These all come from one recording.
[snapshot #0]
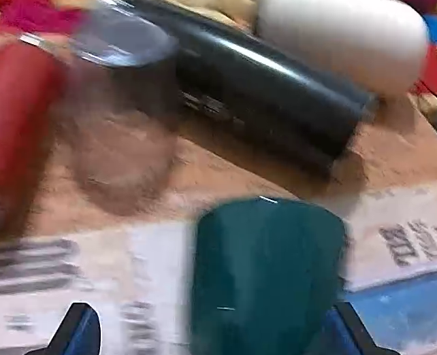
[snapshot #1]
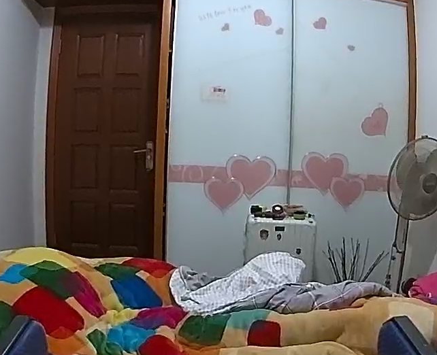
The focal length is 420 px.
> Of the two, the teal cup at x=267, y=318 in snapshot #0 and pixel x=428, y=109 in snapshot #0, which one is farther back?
pixel x=428, y=109 in snapshot #0
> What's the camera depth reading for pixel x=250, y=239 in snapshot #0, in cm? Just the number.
14.2
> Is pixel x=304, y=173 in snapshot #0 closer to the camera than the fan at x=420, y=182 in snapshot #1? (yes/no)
Yes.
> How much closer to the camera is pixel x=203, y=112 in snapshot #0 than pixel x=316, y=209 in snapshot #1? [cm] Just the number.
214.2
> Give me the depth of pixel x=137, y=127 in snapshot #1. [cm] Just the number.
294.2
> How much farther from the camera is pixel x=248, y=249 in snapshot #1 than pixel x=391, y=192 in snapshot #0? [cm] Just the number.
183.2
